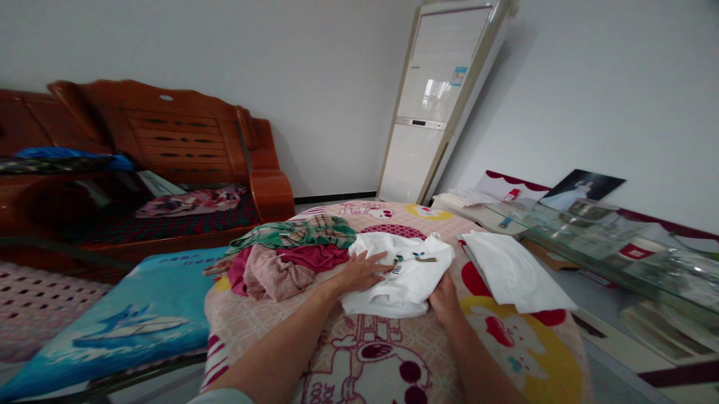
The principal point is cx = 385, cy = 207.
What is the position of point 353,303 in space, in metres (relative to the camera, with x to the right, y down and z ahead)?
(-0.066, 0.261, 0.361)

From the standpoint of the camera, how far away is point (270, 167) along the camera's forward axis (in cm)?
111.9

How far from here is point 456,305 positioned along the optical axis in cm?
34.2

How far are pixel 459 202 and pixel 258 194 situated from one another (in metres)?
1.082

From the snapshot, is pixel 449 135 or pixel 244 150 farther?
pixel 449 135

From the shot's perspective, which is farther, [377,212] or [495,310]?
[377,212]

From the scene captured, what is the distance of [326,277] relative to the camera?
1.389 ft

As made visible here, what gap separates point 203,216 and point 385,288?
37.74 inches

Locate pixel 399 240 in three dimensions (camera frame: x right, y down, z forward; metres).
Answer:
(0.043, 0.139, 0.563)

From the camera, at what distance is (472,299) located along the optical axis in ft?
1.400

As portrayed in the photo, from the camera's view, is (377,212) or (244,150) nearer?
(377,212)

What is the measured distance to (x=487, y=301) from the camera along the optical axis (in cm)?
42.5

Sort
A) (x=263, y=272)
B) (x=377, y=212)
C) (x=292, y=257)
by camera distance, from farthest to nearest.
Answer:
(x=377, y=212) → (x=292, y=257) → (x=263, y=272)

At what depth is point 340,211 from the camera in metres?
0.721

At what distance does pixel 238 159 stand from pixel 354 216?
0.916 meters

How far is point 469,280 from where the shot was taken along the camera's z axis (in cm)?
47.6

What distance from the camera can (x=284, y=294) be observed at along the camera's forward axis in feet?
1.157

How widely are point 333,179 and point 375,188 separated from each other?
1.398 feet

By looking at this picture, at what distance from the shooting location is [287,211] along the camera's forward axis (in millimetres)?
825

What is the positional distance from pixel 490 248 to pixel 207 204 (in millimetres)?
1247

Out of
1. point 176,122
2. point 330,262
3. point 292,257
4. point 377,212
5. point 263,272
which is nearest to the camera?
point 263,272

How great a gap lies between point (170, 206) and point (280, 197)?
1.632 feet

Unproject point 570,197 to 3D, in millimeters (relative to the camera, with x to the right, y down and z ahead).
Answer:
(1076, -78, 1030)
